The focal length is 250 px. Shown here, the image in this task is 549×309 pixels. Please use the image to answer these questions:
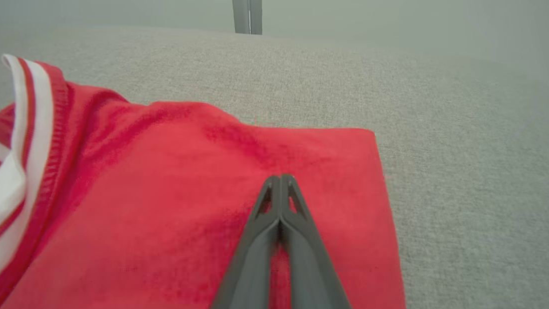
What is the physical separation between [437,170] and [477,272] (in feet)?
0.23

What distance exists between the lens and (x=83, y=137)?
0.15 metres

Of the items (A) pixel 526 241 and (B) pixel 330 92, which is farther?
(B) pixel 330 92

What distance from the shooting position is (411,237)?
0.14 metres

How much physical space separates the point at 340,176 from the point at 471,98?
0.660 feet

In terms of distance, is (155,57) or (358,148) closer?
(358,148)

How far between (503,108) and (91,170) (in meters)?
0.35

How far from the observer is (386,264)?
0.12 meters

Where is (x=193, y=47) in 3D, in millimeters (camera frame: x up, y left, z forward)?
(128, 97, 297)

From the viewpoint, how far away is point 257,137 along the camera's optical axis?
0.531 feet

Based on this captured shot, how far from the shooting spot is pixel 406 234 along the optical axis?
0.14m

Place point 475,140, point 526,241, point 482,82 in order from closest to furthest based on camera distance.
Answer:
point 526,241 → point 475,140 → point 482,82

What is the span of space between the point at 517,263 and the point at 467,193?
0.153ft

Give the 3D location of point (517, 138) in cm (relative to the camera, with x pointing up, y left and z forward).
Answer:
(1.3, -20.9, 20.9)

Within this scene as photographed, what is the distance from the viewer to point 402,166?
17.5 cm

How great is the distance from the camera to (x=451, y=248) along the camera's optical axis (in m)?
0.14

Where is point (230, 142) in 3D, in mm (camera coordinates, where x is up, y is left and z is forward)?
(8, 29, 162)

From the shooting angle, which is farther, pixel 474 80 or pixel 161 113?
pixel 474 80

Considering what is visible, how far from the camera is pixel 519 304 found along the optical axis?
11.8 cm

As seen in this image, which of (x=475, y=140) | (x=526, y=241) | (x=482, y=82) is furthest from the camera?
(x=482, y=82)

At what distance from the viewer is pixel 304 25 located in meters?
0.48

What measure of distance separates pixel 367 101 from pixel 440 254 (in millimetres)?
141

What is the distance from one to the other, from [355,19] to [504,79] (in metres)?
0.26
